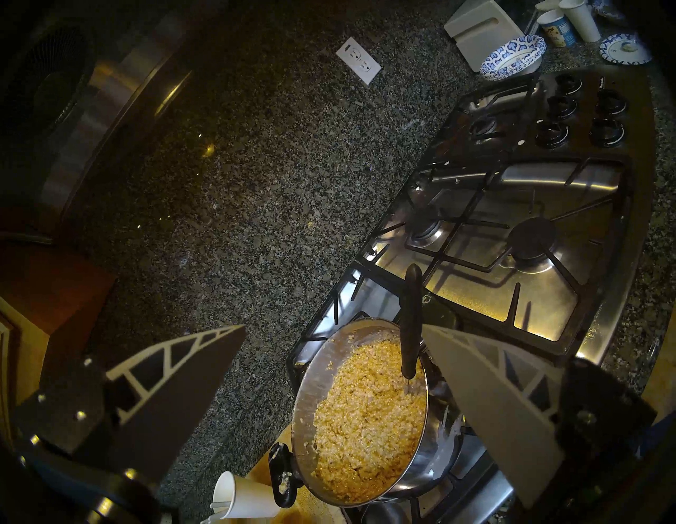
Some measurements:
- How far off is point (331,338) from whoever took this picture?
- 35.5 centimeters
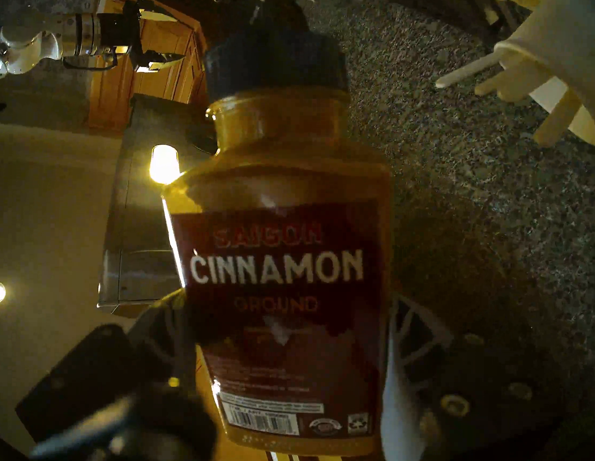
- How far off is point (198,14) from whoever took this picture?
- 145.3 centimeters
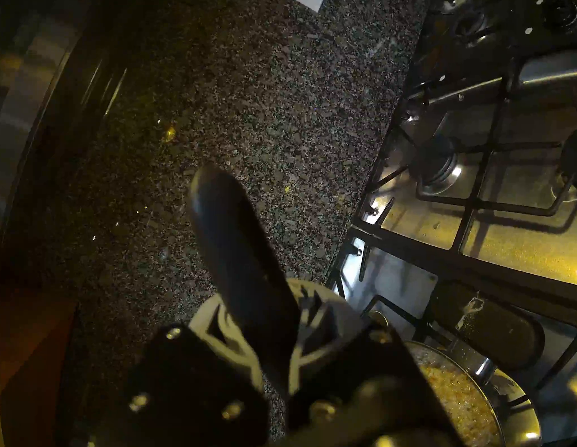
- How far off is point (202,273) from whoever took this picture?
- 53.2 centimeters
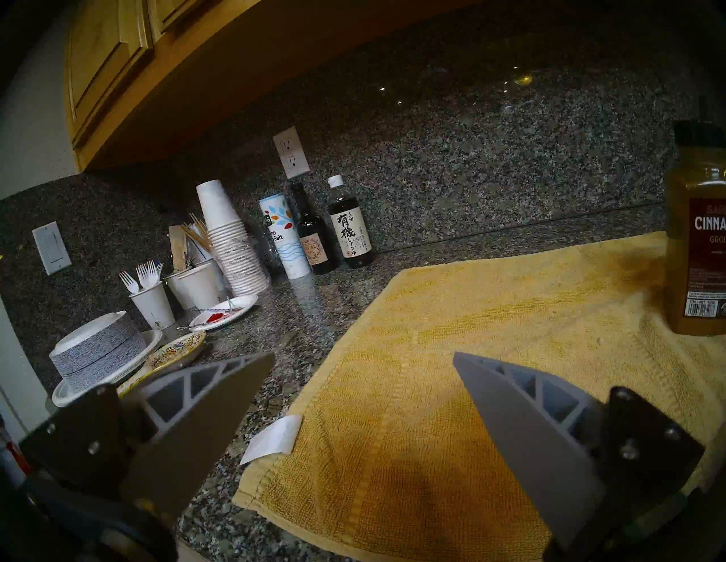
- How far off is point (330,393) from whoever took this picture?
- 25.3 centimeters
